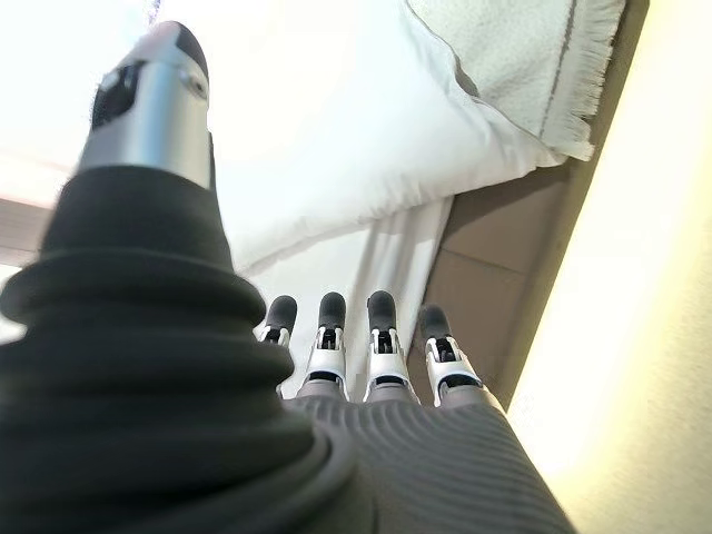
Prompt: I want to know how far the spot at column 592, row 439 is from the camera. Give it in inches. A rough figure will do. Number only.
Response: 23

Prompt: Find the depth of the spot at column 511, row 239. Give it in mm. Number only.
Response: 567

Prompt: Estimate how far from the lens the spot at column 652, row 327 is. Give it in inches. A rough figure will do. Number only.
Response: 22

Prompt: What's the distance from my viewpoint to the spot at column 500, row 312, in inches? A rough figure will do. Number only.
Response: 22

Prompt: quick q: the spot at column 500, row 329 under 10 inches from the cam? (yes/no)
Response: No.

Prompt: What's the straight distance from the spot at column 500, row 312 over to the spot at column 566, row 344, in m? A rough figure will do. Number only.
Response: 0.17

